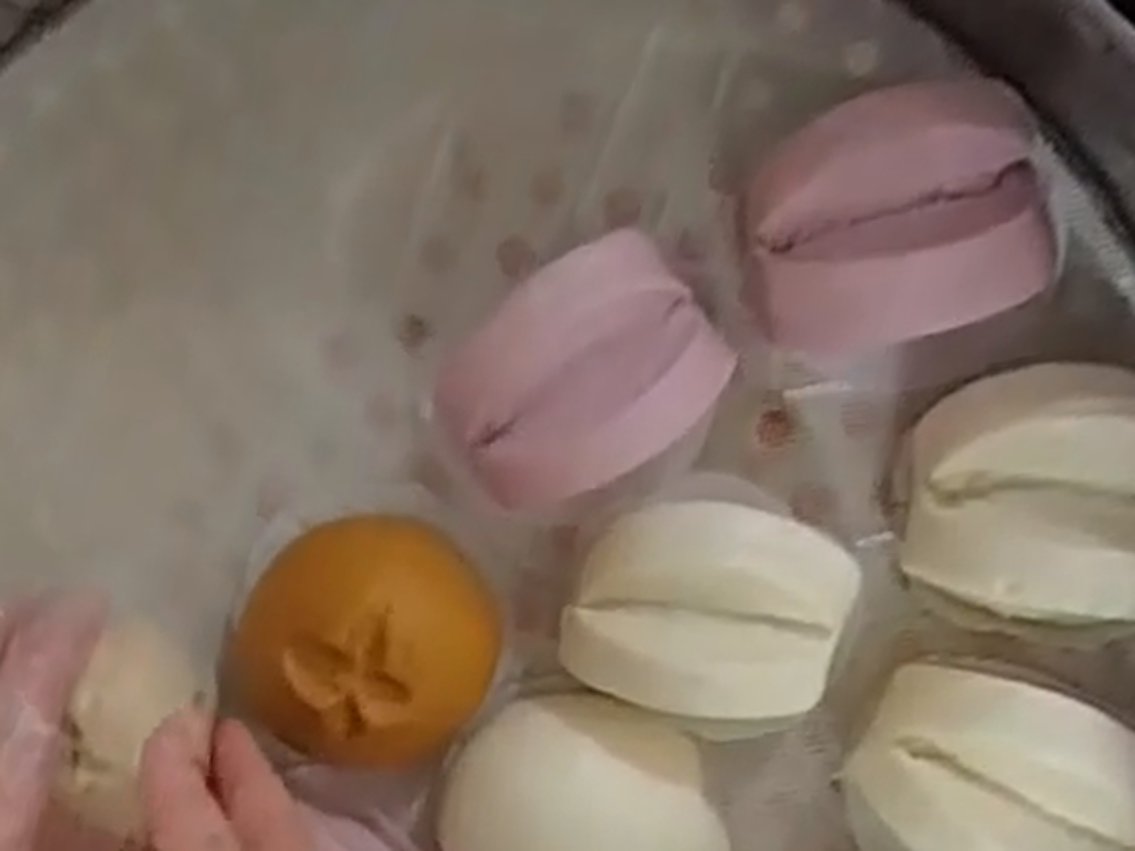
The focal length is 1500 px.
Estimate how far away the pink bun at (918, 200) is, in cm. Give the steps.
Edges: (744, 225), (1052, 225)
Real span ≈ 9.2 cm
Span in pixels = 1052 − 744 = 308 px
Distance = focal length × real span ÷ span in pixels = 1500 × 9.2 ÷ 308 = 44.8 cm
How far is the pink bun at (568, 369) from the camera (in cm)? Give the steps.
Edges: (457, 448), (688, 286)
Real span ≈ 9.0 cm
Span in pixels = √((688 − 457)² + (448 − 286)²) = 282 px
Distance = focal length × real span ÷ span in pixels = 1500 × 9.0 ÷ 282 = 47.9 cm
